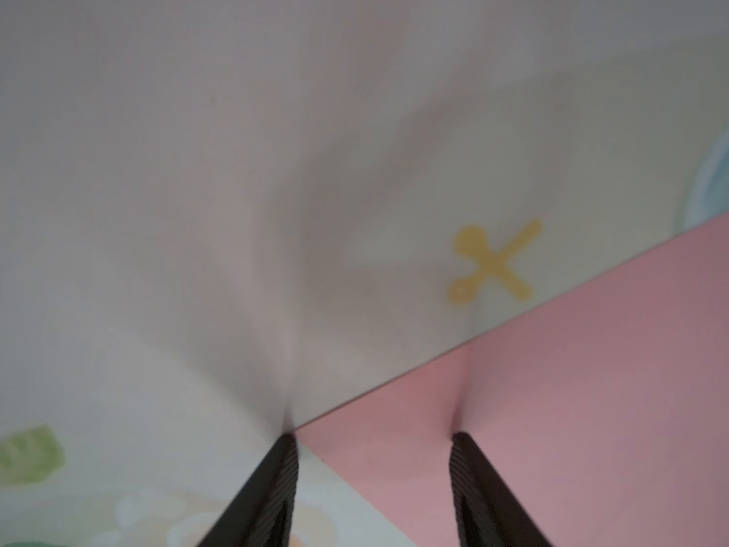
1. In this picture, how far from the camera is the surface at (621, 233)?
around 2.6 inches
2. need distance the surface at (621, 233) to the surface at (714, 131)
around 0.9 inches
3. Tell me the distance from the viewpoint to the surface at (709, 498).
around 4.6 inches
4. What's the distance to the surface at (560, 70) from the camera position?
around 2.1 inches
